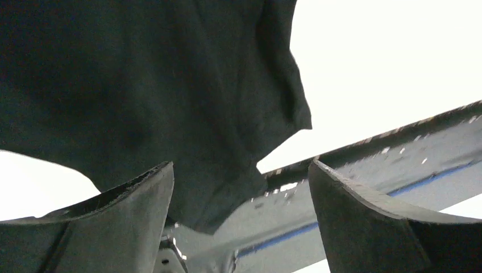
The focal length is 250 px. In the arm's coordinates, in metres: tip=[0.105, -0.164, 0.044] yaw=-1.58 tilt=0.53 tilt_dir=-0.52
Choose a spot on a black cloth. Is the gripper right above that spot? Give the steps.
Black cloth: at (144, 82)
Going straight down, the gripper lands at: (226, 142)
Offset right in the picture ~ -0.050 m
Offset up in the picture ~ 0.049 m
Picture right, in the arm's axes = (cos(yaw), sin(yaw)) = (cos(-1.58), sin(-1.58)) = (-0.009, -1.000)
Picture up, in the arm's axes = (-sin(yaw), cos(yaw)) = (1.000, -0.009)
Move = offset right * picture right + offset up * picture up = -0.050 * (-0.009, -1.000) + 0.049 * (1.000, -0.009) = (0.049, 0.050) m
Target = tip + move = (0.105, -0.164) + (0.049, 0.050) = (0.154, -0.114) m
Length of the move = sqrt(0.049**2 + 0.050**2) = 0.070 m
Lined up (within 0.02 m)? 0.070 >= 0.02, so no
